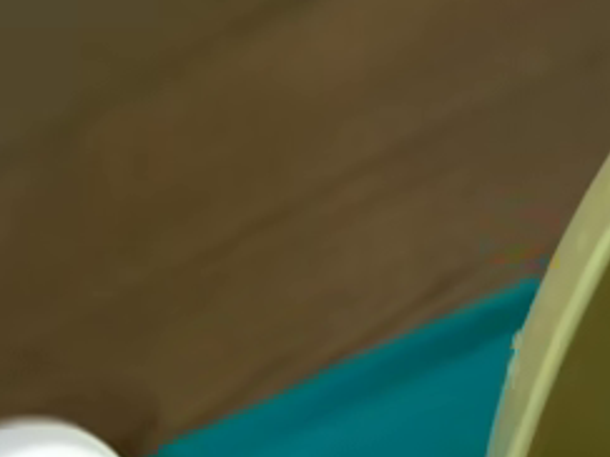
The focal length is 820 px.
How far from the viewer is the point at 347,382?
0.382 metres

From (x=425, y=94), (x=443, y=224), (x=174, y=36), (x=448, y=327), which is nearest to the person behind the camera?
(x=448, y=327)

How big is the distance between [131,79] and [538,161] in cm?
31.5

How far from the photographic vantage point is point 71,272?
0.540m

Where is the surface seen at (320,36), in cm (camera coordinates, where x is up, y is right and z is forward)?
(12.1, 1.2, 52.6)

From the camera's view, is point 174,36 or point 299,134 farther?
point 174,36

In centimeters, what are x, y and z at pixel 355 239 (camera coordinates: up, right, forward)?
(-0.6, 2.8, 43.4)

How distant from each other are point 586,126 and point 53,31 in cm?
35.0

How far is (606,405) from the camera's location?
9.3cm

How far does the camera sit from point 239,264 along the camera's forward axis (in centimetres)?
46.8

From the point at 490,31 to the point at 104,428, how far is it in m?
0.302

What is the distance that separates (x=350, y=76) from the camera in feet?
1.619

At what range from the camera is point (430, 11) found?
19.08 inches

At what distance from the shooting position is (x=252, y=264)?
46.3 cm

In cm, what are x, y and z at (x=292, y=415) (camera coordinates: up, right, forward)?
(-8.8, -0.4, 39.2)

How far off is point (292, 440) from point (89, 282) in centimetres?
19.3

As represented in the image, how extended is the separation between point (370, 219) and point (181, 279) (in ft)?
0.390

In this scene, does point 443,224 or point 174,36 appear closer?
point 443,224

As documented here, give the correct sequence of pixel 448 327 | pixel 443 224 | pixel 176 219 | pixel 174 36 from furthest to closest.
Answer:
1. pixel 174 36
2. pixel 176 219
3. pixel 443 224
4. pixel 448 327

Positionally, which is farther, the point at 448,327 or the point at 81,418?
the point at 81,418

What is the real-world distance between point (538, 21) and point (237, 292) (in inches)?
8.75

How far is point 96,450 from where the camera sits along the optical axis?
16.02 inches

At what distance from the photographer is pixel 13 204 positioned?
604 mm
